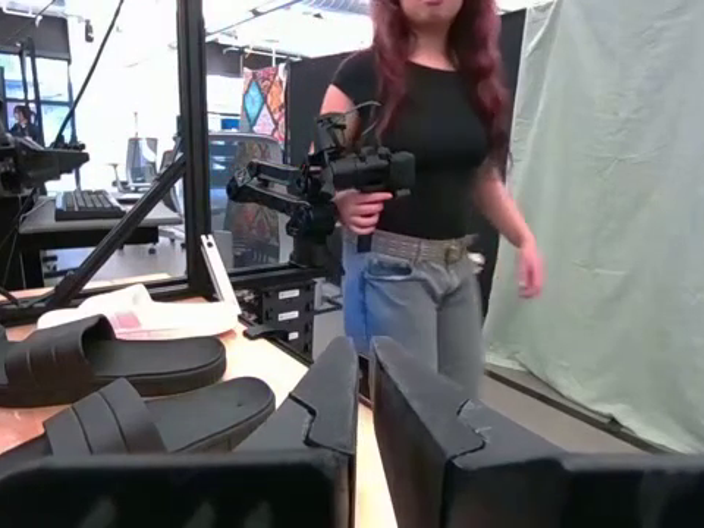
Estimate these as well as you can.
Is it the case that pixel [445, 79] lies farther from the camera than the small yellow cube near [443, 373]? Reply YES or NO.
No small yellow cube in view.

What is the depth value of the black frame post near [194, 147]? Use centimeters. Digits only.
72

How far back is the person near [433, 175] relative to pixel [33, 367], as seen by the camera? Use centimeters. Digits only.
58

distance camera pixel [640, 232]
Use centimeters. Digits only.
203

